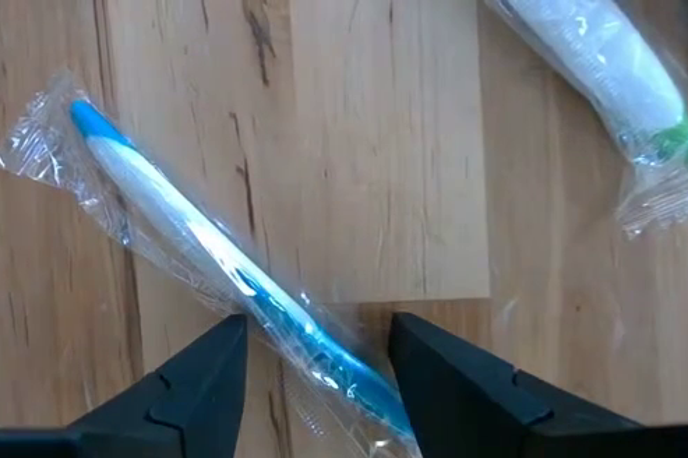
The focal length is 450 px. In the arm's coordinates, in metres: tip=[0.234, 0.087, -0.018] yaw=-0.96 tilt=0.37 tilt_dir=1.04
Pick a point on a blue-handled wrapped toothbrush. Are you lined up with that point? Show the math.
Blue-handled wrapped toothbrush: pixel (207, 252)
Going straight down, the gripper lands at: (329, 328)
Offset right in the image ≈ -0.028 m
Offset up in the image ≈ 0.018 m
Image right, in the arm's axes = (cos(yaw), sin(yaw)) = (cos(-0.96), sin(-0.96)) = (0.574, -0.819)
Image up, in the arm's axes = (-sin(yaw), cos(yaw)) = (0.819, 0.574)
Move = offset right · image right + offset up · image up = -0.028 · (0.574, -0.819) + 0.018 · (0.819, 0.574) = (-0.001, 0.033) m
Goal = tip + move = (0.234, 0.087) + (-0.001, 0.033) = (0.233, 0.120) m
Length of the move = √((-0.001)² + 0.033²) = 0.033 m
Lined up (within 0.02 m)? 0.033 ≥ 0.02, so no
